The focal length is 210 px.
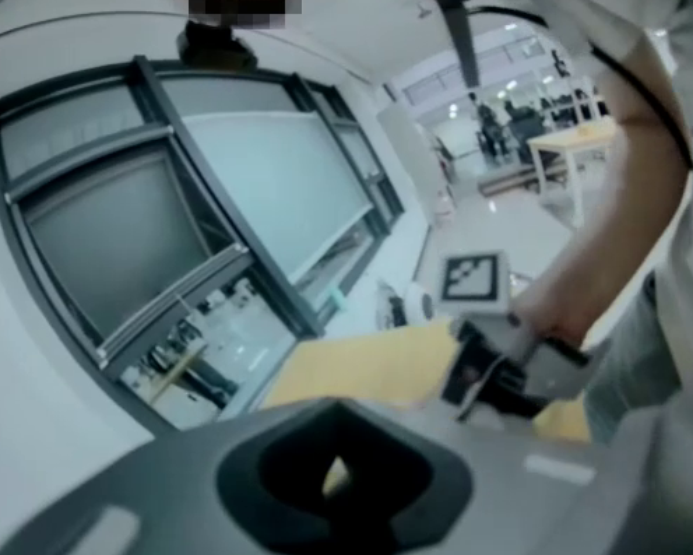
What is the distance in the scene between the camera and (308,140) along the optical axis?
167.4 cm

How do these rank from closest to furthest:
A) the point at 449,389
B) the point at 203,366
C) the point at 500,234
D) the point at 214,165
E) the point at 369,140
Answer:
1. the point at 449,389
2. the point at 214,165
3. the point at 203,366
4. the point at 500,234
5. the point at 369,140

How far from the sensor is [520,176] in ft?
8.10

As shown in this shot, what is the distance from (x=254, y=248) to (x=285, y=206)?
46.6cm

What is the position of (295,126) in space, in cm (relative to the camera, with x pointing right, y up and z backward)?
(-42.4, 130.9, -158.3)

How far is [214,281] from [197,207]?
454 mm

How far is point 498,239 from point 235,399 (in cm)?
246.4

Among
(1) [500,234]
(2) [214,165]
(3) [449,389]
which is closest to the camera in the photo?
(3) [449,389]

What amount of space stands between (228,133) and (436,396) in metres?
1.61

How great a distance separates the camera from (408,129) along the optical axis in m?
2.23

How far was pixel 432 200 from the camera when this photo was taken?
2516mm

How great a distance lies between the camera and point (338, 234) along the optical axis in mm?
1719

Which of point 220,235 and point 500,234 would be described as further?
point 500,234

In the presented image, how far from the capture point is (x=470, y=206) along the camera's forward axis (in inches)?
108.05

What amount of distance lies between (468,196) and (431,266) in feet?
6.95

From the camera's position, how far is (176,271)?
36.45 inches

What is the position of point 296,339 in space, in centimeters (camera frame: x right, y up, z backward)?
(-31.4, -39.0, -127.2)

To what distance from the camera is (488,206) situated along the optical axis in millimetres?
2474

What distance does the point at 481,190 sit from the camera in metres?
2.79

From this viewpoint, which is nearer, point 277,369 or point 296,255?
point 277,369

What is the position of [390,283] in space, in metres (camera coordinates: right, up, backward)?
(0.325, -0.039, -1.532)

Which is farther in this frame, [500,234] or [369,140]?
[369,140]

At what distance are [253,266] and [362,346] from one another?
2.785 feet
